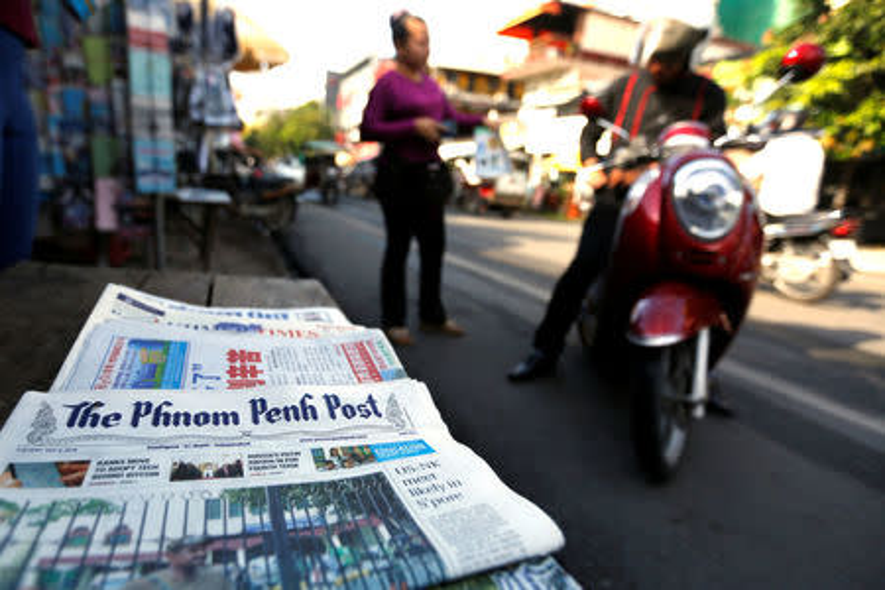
The Euclidean distance from the motorcycle rider located at (646,120) to the parked motorcycle located at (677,276) measures 0.85 m.
Between the motorcycle rider located at (646,120) and the dark trousers located at (408,223), the object deeper in the scene is the dark trousers.
The depth of the parked motorcycle located at (677,276) is 1.80 m.
The estimated depth of pixel (648,469) from the camera is 1.79 m.
